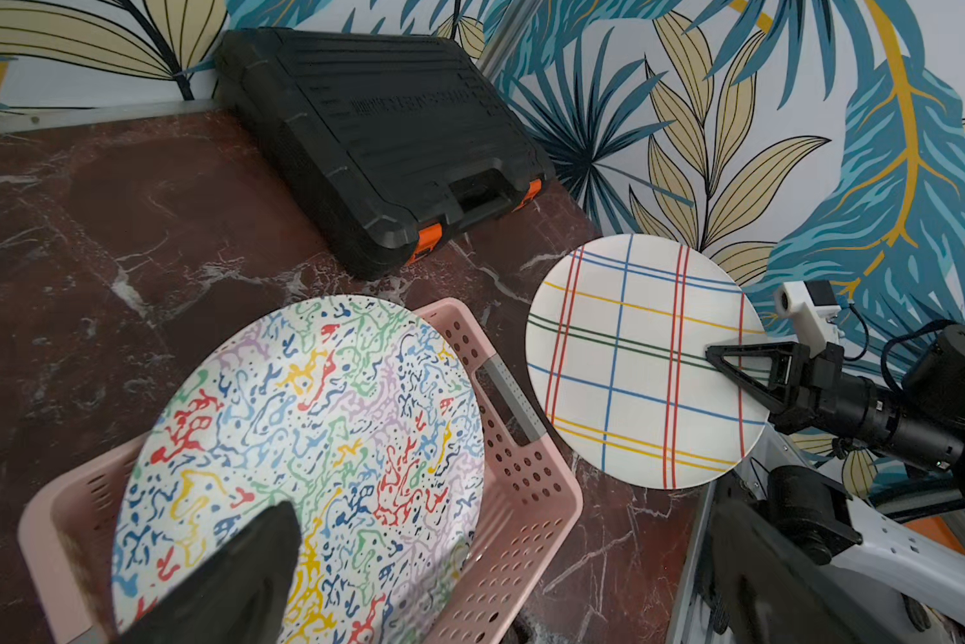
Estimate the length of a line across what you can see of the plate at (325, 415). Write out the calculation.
Real span ≈ 25.0 cm
Opposite edges: (146, 442), (478, 512)
Span in pixels = √((478 - 146)² + (512 - 442)²) = 339 px
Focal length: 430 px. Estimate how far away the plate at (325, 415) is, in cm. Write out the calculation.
Depth = focal length × real span / span in pixels = 430 × 25.0 / 339 = 31.7 cm
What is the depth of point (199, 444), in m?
0.25
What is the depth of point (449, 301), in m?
0.41
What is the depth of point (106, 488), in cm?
24.2
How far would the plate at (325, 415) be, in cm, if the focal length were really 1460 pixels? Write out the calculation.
Depth = focal length × real span / span in pixels = 1460 × 25.0 / 339 = 107.7 cm
